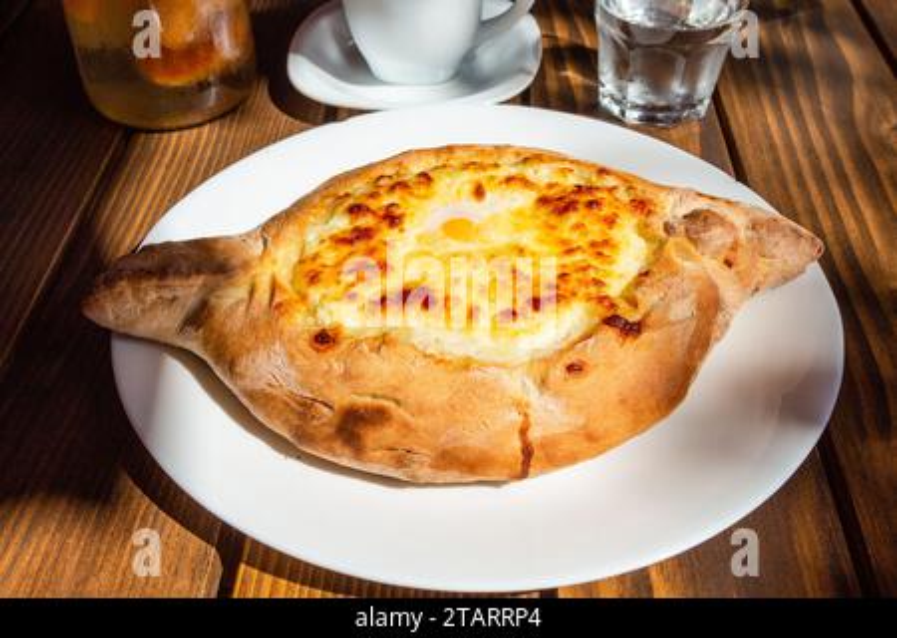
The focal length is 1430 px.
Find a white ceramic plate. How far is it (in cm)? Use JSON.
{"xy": [507, 519], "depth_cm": 55.5}
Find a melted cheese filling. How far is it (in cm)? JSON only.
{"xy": [477, 256], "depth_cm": 60.9}
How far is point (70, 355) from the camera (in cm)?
66.0
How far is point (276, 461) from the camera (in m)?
0.576
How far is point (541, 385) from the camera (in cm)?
57.3
